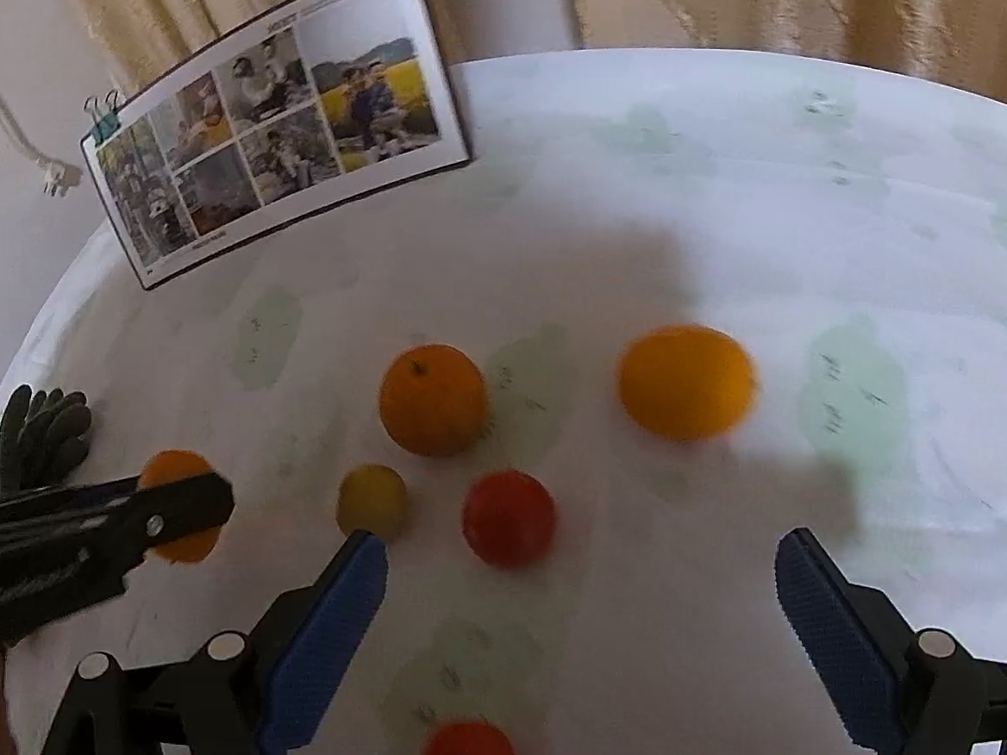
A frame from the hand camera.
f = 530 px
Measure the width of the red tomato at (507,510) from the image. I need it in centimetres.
about 2.8cm

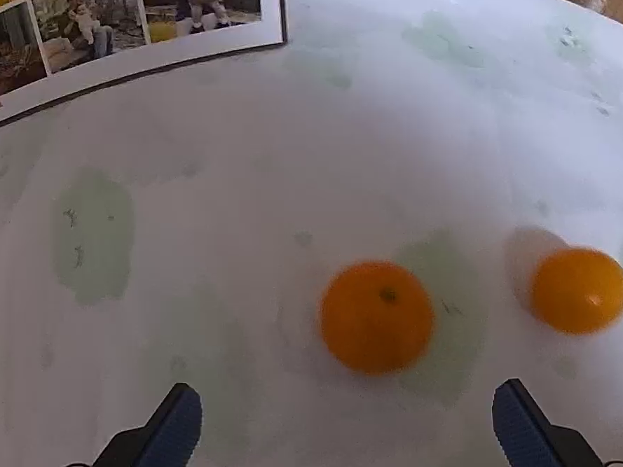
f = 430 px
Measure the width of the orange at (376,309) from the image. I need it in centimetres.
about 3.9cm

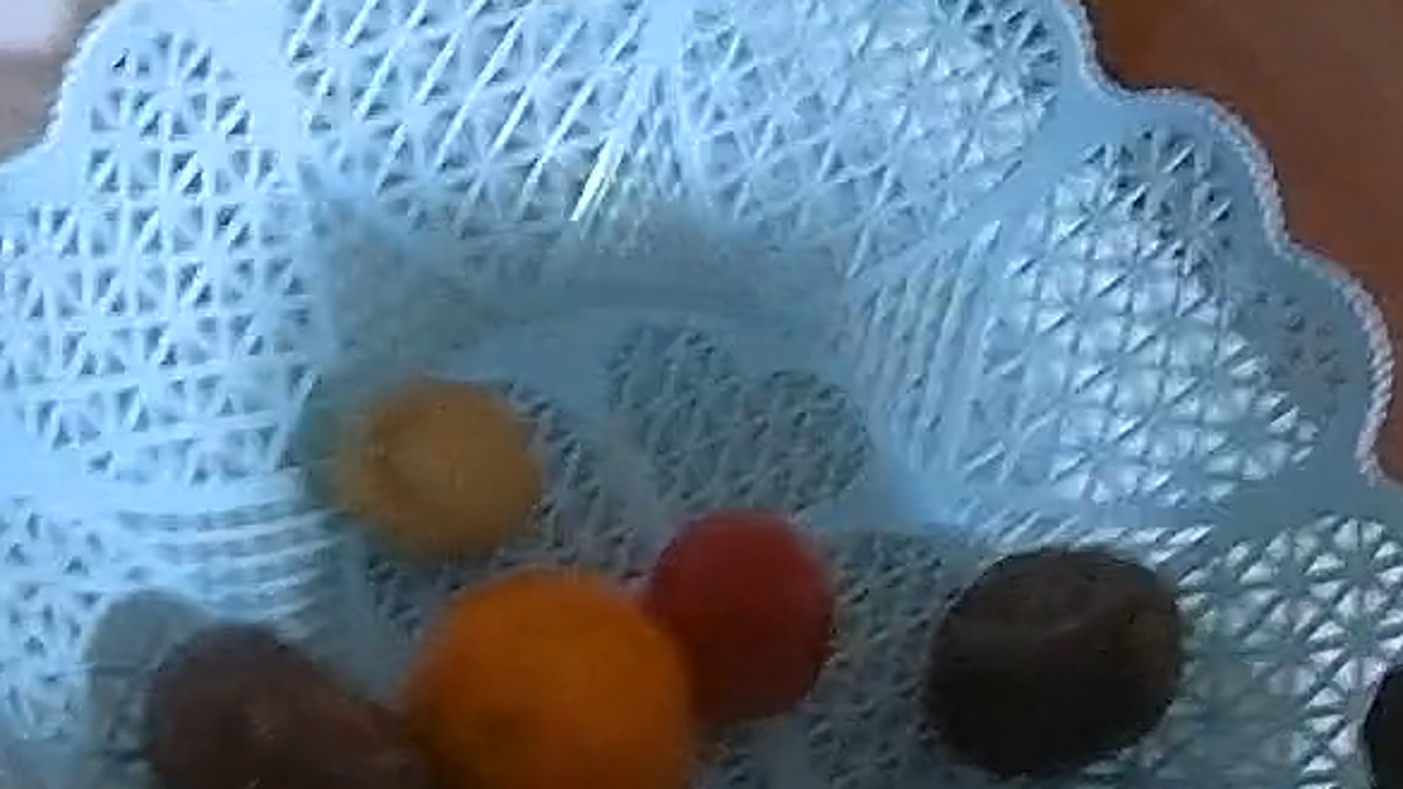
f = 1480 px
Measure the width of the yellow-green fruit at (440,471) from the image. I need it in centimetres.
about 2.9cm

